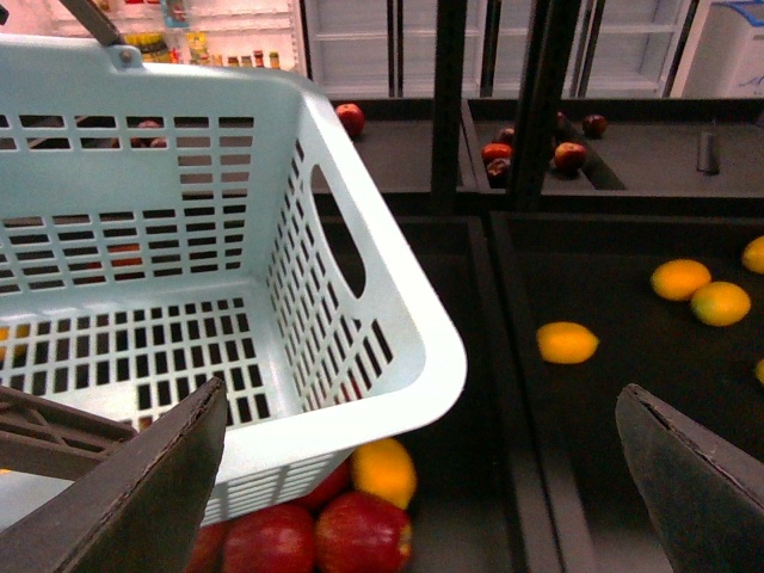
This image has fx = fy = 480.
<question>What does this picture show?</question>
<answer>A pale blue-green plastic basket is held over dark bins containing red and yellow fruits, with shelves in the background.</answer>
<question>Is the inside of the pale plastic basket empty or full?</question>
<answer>It looks empty.</answer>
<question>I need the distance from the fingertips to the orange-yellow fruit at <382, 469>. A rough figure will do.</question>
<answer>12 in</answer>
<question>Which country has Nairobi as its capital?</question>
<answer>Nairobi is the capital of Kenya.</answer>
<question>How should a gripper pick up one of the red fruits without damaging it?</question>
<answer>Close the fingers gently around its middle and squeeze only enough to keep it from slipping, so it doesn't bruise.</answer>
